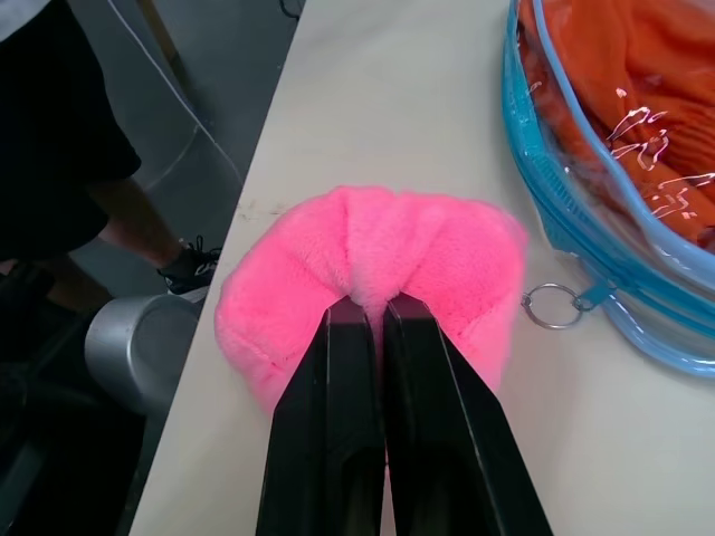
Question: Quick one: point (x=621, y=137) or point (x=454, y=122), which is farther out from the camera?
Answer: Point (x=454, y=122) lies farther out.

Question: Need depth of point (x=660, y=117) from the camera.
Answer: 16.4 cm from the camera.

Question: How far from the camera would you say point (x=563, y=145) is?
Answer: 16.4 cm, roughly.

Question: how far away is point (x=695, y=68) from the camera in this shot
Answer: Approximately 17.1 cm.

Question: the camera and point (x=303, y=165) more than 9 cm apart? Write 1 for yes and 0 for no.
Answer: 1

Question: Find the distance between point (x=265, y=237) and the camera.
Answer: The depth is 11.5 cm.

